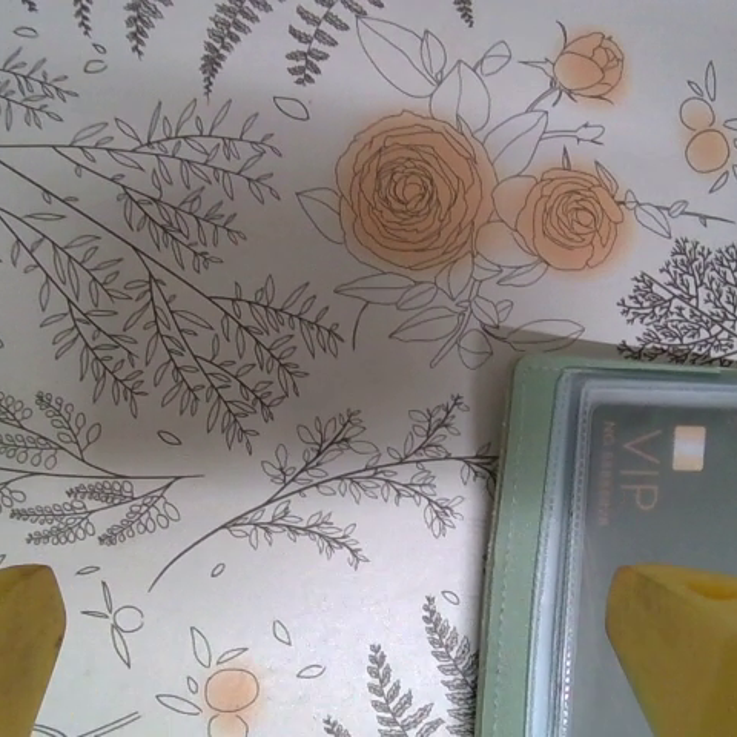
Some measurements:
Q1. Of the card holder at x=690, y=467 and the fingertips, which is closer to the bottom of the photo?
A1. the fingertips

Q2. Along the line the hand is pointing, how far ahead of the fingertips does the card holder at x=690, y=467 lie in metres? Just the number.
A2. 0.051

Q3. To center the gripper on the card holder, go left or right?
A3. right

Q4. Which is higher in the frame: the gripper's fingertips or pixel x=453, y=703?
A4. the gripper's fingertips

